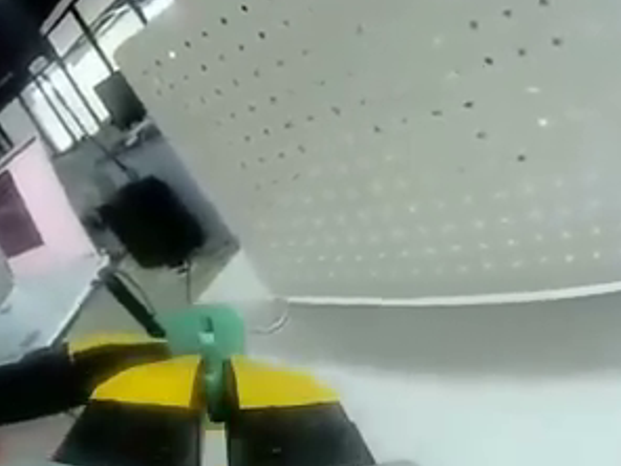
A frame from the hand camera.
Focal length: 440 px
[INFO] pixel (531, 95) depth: 26.5 cm
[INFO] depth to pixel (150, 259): 275.6 cm
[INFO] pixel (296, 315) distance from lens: 55.3 cm
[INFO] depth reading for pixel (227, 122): 41.0 cm
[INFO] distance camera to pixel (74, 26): 458.0 cm
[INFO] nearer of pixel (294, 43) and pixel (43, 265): pixel (294, 43)
